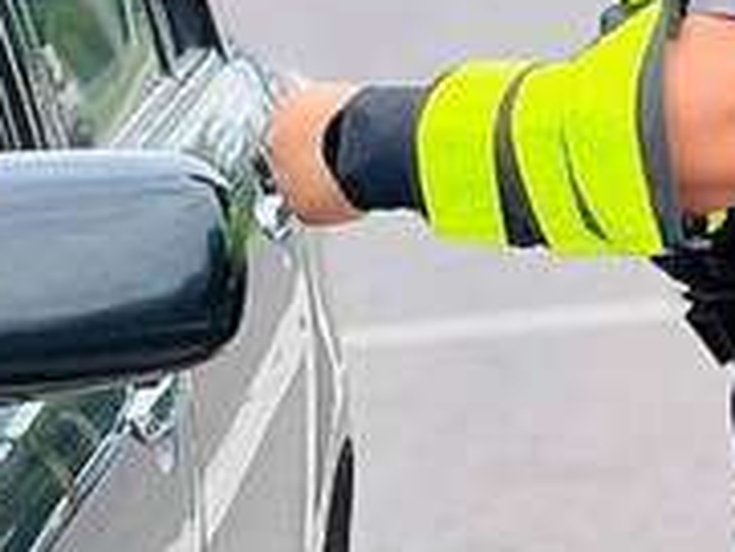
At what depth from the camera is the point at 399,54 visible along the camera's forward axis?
514 inches

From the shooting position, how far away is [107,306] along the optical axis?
110 inches

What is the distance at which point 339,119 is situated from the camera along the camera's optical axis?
11.1 ft

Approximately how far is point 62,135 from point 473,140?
24.0 inches

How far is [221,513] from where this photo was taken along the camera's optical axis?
12.3 ft

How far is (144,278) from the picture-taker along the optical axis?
110 inches

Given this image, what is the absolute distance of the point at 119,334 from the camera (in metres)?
2.80

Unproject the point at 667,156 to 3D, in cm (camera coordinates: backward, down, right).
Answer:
(-320, -9, 23)

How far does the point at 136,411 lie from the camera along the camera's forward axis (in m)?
3.41

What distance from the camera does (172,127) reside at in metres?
4.24

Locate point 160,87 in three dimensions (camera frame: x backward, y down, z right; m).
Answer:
(-4.39, -0.20, -0.22)

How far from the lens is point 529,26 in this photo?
13.7 metres

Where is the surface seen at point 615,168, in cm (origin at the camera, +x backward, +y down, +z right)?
(-322, -8, 19)
